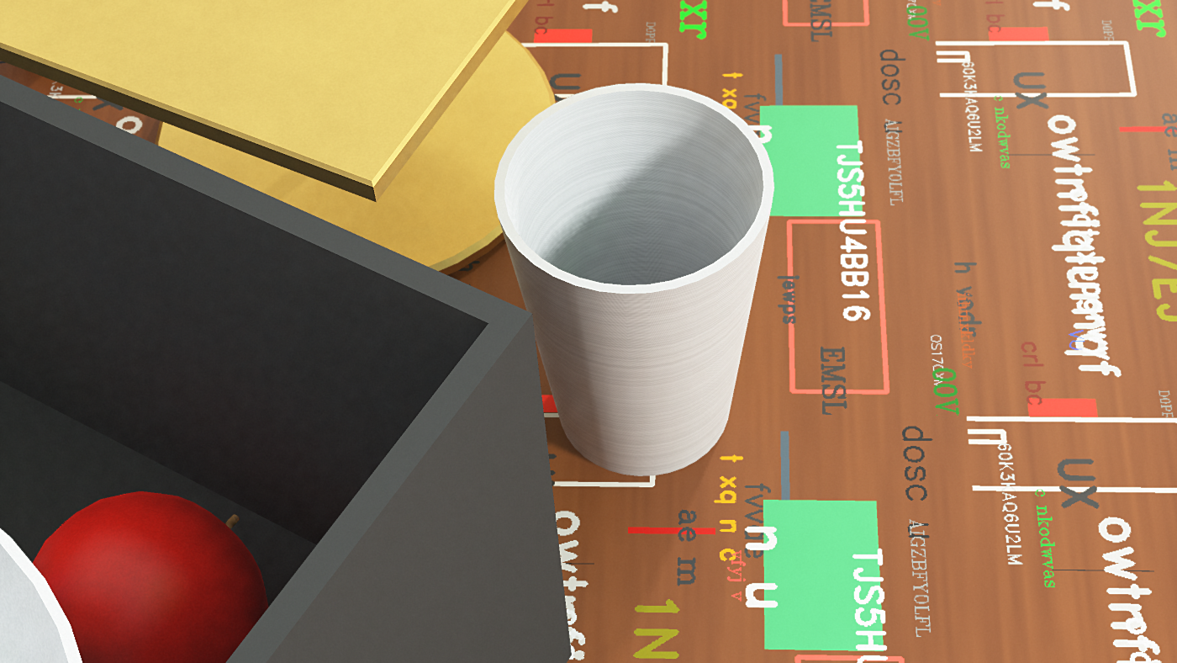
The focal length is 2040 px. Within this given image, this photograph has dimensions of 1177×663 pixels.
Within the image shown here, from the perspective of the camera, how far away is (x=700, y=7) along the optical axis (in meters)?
0.79

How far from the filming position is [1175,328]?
0.69 m

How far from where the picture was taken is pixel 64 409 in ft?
2.24

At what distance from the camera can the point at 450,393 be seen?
476 millimetres

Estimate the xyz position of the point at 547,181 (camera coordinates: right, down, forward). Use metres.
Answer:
(-0.012, -0.046, 0.625)

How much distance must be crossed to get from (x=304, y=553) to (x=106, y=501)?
0.08 m

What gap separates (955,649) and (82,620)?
0.26 m

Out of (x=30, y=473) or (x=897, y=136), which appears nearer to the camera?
(x=30, y=473)

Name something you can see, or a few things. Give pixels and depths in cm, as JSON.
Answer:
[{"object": "cup", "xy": [637, 224], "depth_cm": 65.5}]

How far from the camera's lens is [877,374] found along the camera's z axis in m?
0.68

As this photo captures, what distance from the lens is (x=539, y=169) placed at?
2.031 ft

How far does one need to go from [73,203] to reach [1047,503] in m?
0.31

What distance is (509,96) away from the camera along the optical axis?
29.86 inches

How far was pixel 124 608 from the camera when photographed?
56.2 cm

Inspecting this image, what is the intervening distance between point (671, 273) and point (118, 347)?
0.18 metres

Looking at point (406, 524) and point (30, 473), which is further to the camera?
point (30, 473)

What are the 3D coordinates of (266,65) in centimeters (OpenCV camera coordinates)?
(-8.9, -7.3, 56.3)

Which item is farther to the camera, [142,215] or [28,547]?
[28,547]
